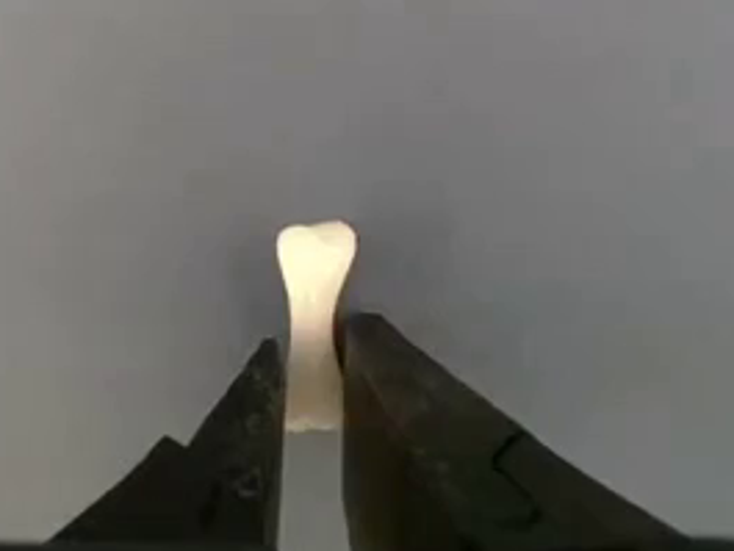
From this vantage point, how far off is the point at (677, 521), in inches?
4.9 in
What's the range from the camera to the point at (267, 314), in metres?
0.109 m
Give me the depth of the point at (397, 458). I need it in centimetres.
7.5 cm
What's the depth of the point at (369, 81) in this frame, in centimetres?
10.4 cm
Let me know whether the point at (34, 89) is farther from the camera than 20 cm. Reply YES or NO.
NO
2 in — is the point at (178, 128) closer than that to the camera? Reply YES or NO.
NO
